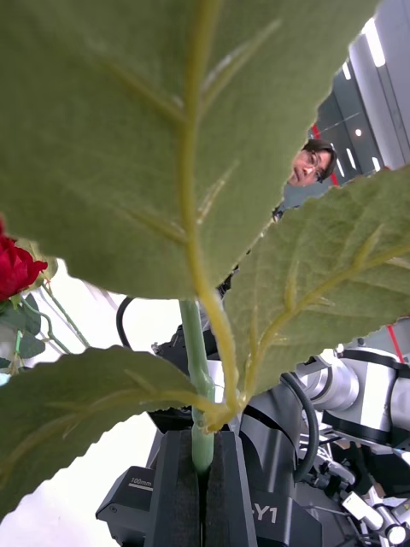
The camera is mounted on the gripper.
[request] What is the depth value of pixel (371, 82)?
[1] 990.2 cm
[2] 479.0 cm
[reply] [2]
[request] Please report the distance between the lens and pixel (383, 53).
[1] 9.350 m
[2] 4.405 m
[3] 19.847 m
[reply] [2]
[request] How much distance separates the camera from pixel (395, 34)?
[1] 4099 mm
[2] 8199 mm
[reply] [1]
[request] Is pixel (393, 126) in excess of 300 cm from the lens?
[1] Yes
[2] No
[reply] [1]
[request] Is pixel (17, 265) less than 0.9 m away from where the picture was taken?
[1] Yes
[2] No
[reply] [1]
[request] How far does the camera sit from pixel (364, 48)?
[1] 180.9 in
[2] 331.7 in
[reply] [1]
